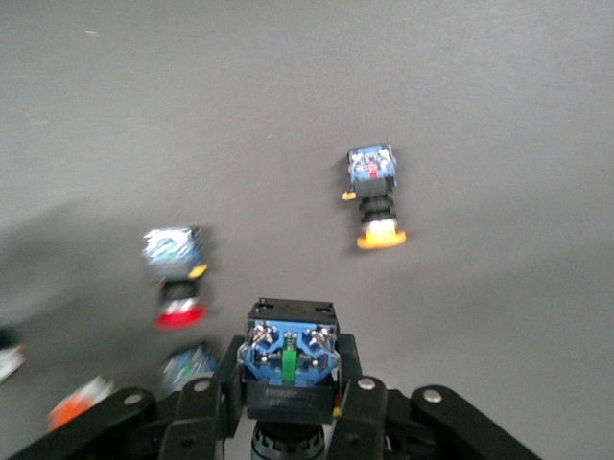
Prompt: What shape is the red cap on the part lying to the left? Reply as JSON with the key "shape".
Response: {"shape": "round"}

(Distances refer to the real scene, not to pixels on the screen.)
Prompt: Work out how far the point at (407,290) is from the point at (126,64).
Response: 29.8 centimetres.

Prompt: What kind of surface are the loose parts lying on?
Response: They are on a plain, smooth grey surface.

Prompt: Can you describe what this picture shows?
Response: A black gripper holds a push-button-like part with a blue back and a green piece in it, while similar parts with red and yellow caps lie nearby.

Prompt: How far away from the viewer does the blue-backed button located at (289,353) sit?
Response: 12.8 centimetres.

Prompt: Depth to the point at (126,64), please.
Response: 29.7 centimetres.

